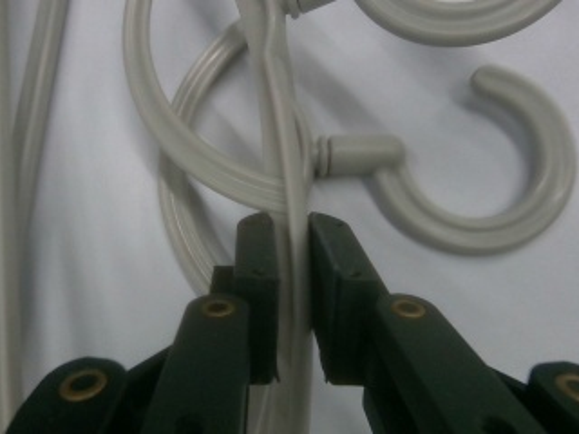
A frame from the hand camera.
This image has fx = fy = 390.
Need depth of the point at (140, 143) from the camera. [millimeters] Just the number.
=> 138
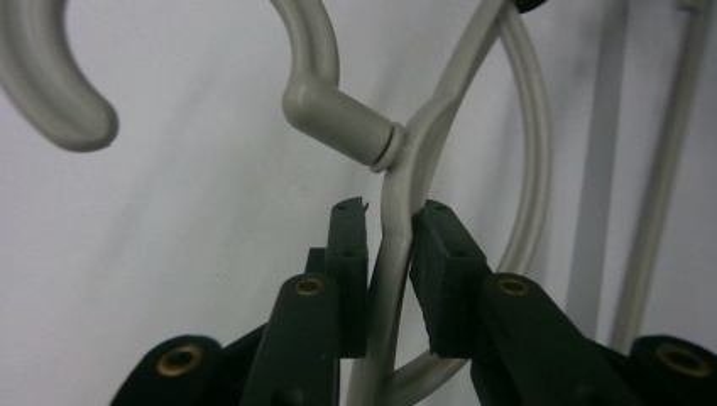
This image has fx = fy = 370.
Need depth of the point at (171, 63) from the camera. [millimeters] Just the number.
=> 221
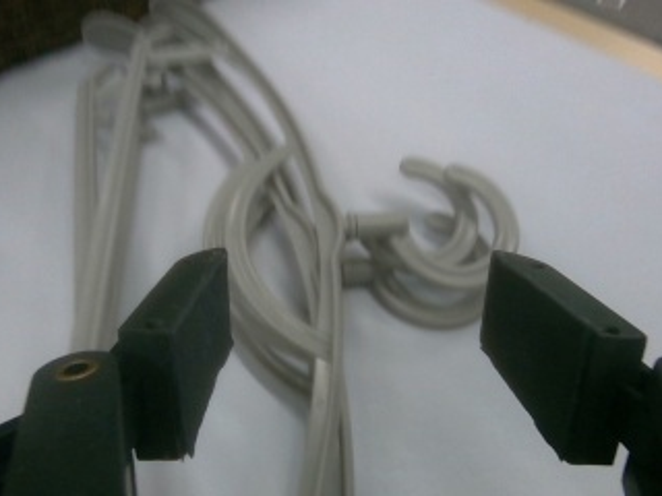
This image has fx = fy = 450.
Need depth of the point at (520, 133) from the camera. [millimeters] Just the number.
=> 294
